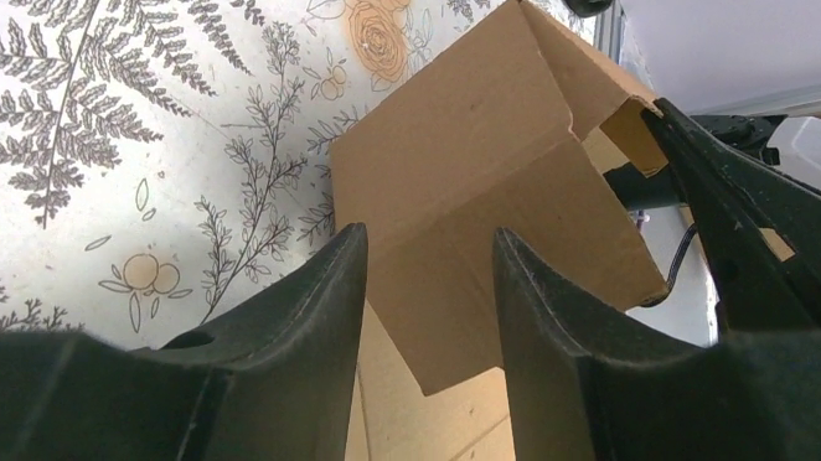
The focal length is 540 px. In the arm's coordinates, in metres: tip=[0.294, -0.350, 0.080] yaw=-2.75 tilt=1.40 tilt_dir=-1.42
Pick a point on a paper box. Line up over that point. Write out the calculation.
Paper box: at (461, 162)
Going straight down, the gripper lands at: (402, 242)
Error right in the picture ≈ 0.005 m
Error up in the picture ≈ 0.023 m
Picture right, in the arm's axes = (cos(yaw), sin(yaw)) = (cos(-2.75), sin(-2.75)) = (-0.924, -0.382)
Picture up, in the arm's axes = (-sin(yaw), cos(yaw)) = (0.382, -0.924)
Move = error right * picture right + error up * picture up = 0.005 * (-0.924, -0.382) + 0.023 * (0.382, -0.924) = (0.004, -0.023) m
New position = tip + move = (0.294, -0.350) + (0.004, -0.023) = (0.298, -0.373) m
Length of the move = sqrt(0.004^2 + (-0.023)^2) = 0.023 m
Already lined up (within 0.02 m)? 0.023 >= 0.02, so no
